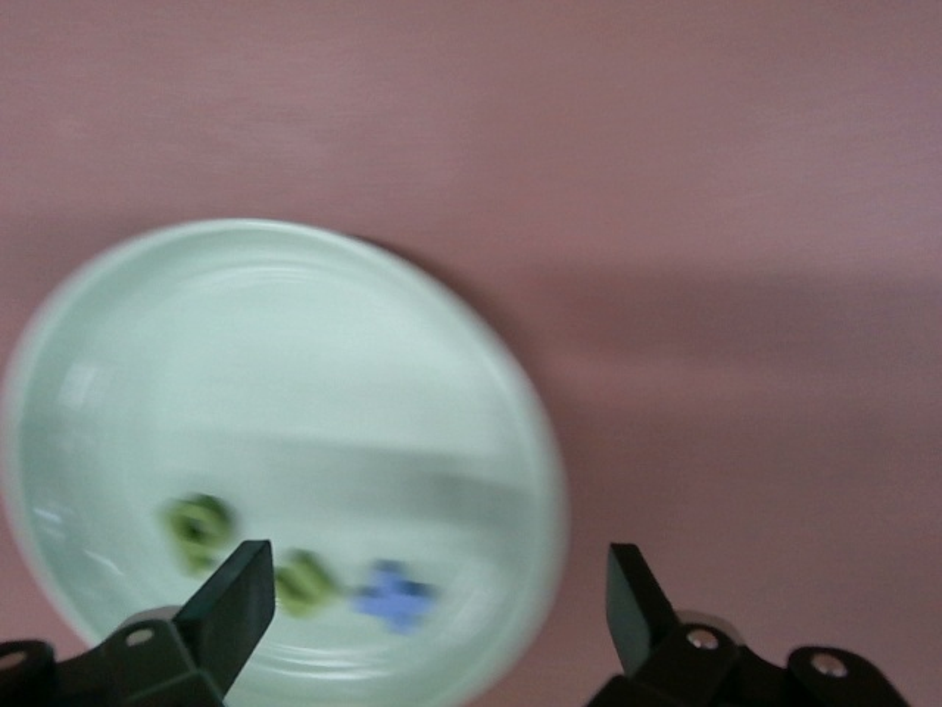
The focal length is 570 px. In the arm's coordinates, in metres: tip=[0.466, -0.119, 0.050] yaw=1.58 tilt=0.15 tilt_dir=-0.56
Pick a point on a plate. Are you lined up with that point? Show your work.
Plate: at (275, 371)
Spot straight below the gripper: (459, 493)
Error right in the picture ≈ -0.068 m
Error up in the picture ≈ 0.048 m
Picture right, in the arm's axes = (cos(yaw), sin(yaw)) = (cos(1.58), sin(1.58)) = (-0.009, 1.000)
Picture up, in the arm's axes = (-sin(yaw), cos(yaw)) = (-1.000, -0.009)
Move = error right · picture right + error up · picture up = -0.068 · (-0.009, 1.000) + 0.048 · (-1.000, -0.009) = (-0.047, -0.068) m
Target = tip + move = (0.466, -0.119) + (-0.047, -0.068) = (0.419, -0.187) m
Distance to move = √((-0.047)² + (-0.068)²) = 0.083 m
Lined up (within 0.02 m)? 0.083 ≥ 0.02, so no
